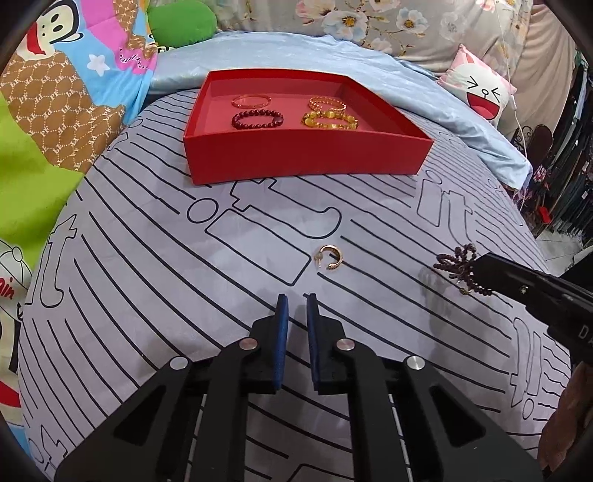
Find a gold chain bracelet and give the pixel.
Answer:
(327, 103)

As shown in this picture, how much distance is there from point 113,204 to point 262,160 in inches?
5.70

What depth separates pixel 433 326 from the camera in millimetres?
136

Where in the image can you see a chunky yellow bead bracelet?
[329,121]

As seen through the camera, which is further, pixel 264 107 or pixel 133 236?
pixel 264 107

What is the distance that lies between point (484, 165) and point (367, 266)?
1.408ft

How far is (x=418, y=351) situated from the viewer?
0.125 meters

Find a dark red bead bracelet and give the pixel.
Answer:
[257,119]

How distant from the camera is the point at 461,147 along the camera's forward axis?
0.354m

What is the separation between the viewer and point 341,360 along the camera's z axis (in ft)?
0.237

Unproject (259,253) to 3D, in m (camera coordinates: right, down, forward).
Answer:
(-0.025, 0.008, 0.153)

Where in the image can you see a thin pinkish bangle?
(251, 100)

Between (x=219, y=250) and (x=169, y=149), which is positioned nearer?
(x=219, y=250)

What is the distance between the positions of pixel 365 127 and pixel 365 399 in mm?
326

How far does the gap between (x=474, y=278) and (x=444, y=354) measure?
0.060 metres

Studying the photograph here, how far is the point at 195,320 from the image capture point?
0.121m

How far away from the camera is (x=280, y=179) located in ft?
0.645

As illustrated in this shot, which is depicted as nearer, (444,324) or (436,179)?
(444,324)

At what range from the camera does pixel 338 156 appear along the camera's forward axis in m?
0.190

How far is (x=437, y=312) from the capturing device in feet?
0.467

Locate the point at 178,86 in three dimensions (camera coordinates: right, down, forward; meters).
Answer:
(-0.219, -0.286, 0.308)
